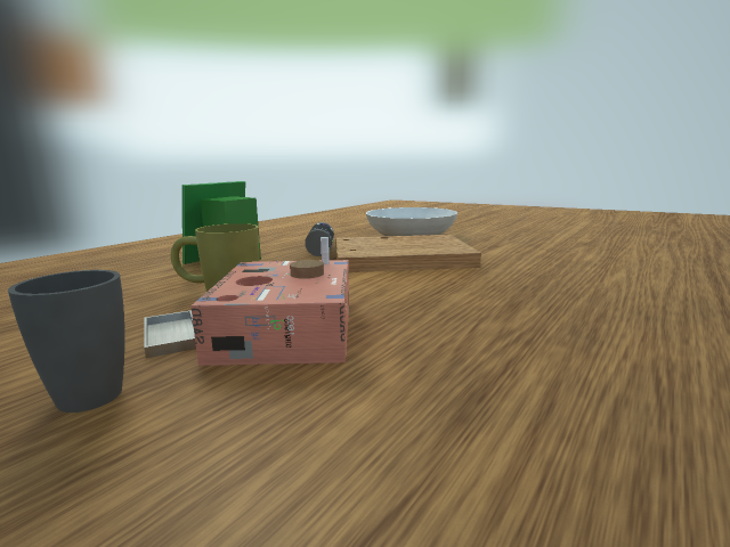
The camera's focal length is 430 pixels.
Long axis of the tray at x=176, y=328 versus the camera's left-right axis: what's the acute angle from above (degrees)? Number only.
64
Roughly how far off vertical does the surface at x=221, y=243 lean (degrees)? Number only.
1
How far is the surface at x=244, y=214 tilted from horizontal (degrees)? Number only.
90
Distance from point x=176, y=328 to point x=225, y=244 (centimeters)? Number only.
11
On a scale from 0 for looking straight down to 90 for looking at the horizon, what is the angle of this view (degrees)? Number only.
75
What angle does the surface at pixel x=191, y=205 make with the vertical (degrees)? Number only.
11
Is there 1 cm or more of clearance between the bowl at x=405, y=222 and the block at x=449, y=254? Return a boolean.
True
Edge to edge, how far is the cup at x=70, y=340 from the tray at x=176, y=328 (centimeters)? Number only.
4
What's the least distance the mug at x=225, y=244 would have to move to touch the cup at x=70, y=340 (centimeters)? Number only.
18
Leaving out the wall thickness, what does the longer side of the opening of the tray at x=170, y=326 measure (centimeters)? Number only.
8
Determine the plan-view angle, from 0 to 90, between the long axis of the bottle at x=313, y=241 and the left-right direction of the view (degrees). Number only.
89
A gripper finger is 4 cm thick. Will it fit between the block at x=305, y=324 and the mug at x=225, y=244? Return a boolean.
False
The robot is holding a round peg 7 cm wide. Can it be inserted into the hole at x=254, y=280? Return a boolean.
False
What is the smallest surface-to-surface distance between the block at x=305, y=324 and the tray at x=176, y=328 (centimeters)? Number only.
1
